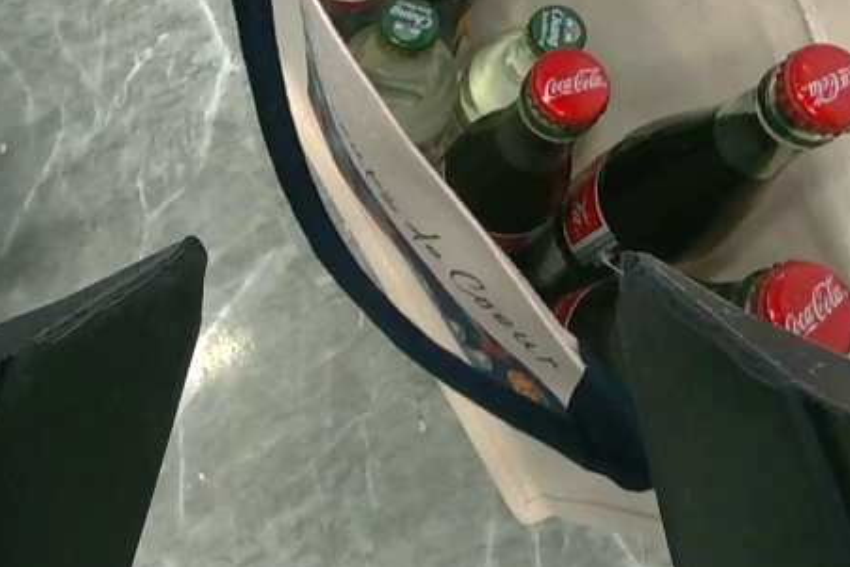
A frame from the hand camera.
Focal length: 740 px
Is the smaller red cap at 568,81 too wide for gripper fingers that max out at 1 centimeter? yes
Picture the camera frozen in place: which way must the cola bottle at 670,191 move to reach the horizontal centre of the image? left
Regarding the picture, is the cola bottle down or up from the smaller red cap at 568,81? down
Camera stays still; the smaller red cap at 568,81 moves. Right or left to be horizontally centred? left
